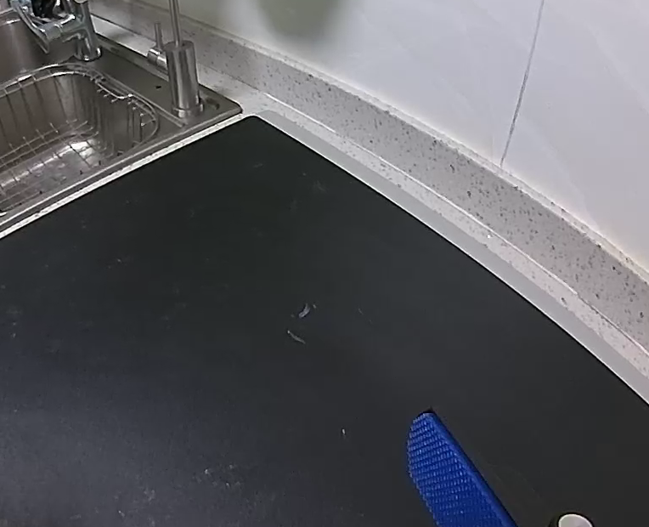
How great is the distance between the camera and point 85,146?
771 mm

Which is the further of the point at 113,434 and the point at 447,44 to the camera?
the point at 447,44

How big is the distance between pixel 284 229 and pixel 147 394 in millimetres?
201

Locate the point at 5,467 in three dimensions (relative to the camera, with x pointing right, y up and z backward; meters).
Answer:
(-0.215, -0.146, -0.294)

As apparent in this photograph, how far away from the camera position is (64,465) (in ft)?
1.00

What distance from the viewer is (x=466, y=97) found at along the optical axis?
1.531 ft

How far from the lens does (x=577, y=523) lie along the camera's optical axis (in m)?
0.08

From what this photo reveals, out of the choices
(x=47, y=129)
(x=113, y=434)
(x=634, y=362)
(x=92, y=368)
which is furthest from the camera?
(x=47, y=129)

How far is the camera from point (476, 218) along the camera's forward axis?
0.51 m

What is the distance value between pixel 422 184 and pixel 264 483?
34.8 centimetres

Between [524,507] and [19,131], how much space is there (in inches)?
33.93

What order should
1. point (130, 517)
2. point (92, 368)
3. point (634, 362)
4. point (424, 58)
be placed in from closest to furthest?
point (130, 517) < point (92, 368) < point (634, 362) < point (424, 58)

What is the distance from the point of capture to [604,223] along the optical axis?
41.8 cm

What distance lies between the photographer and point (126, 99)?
0.65m

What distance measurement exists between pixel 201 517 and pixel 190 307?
17.3 cm

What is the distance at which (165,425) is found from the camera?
0.34 metres

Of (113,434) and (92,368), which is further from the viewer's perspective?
(92,368)

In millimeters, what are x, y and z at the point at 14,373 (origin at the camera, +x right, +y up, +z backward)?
(-236, -87, -347)

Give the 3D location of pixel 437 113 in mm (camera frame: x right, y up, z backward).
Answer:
(117, 146, -500)

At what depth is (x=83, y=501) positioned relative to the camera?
0.954ft

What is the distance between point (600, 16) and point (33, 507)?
1.773ft

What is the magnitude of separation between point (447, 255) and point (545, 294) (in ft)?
0.34

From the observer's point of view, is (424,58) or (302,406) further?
(424,58)
